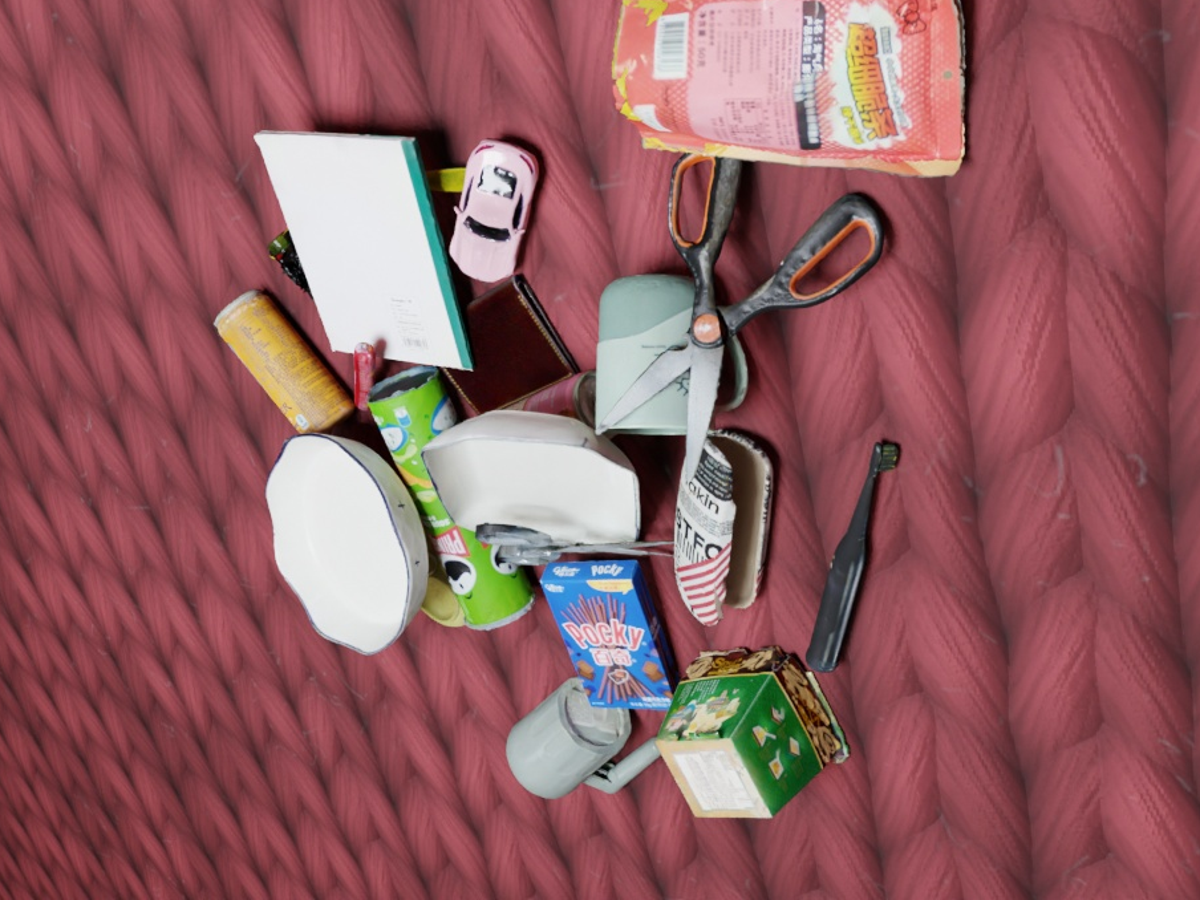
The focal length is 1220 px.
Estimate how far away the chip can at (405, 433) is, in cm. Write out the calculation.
Edge pixels: (396, 374), (506, 625)
Actual size across the view ≈ 24.4 cm
Size in the image = √((506 - 396)² + (625 - 374)²) = 274 px
Depth = focal length · actual size / size in the image = 1220 · 24.4 / 274 = 108.6 cm
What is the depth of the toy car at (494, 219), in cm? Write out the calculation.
Edge pixels: (511, 143), (476, 281)
Actual size across the view ≈ 10.8 cm
Size in the image = √((511 - 476)² + (281 - 143)²) = 142 px
Depth = focal length · actual size / size in the image = 1220 · 10.8 / 142 = 92.8 cm
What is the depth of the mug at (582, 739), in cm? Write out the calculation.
Edge pixels: (530, 792), (626, 709)
Actual size across the view ≈ 11.9 cm
Size in the image = √((626 - 530)² + (792 - 709)²) = 127 px
Depth = focal length · actual size / size in the image = 1220 · 11.9 / 127 = 114.3 cm
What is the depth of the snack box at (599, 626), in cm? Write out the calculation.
Edge pixels: (584, 560), (639, 709)
Actual size across the view ≈ 13.8 cm
Size in the image = √((639 - 584)² + (709 - 560)²) = 159 px
Depth = focal length · actual size / size in the image = 1220 · 13.8 / 159 = 105.9 cm
